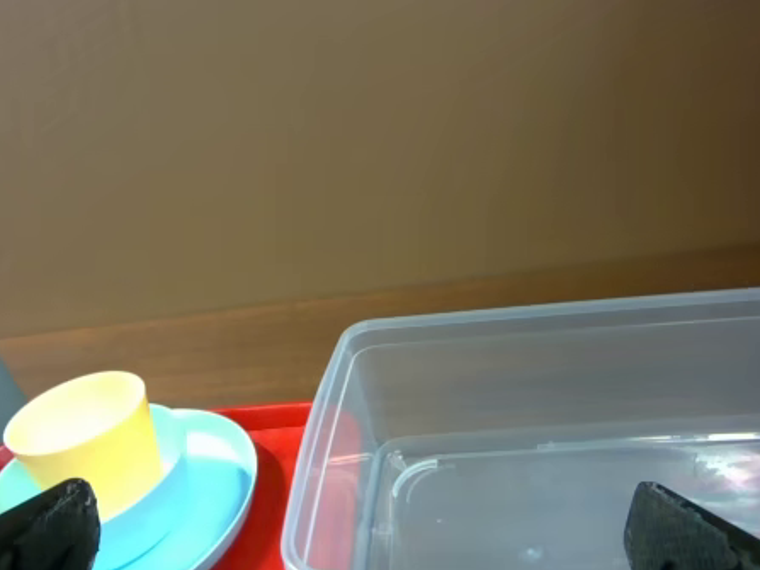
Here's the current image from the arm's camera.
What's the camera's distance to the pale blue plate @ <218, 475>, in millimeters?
371 mm

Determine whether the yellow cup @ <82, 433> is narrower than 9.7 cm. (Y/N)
Y

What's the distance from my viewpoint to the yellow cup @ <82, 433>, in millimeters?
311 mm

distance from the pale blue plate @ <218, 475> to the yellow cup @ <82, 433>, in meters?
0.096 m

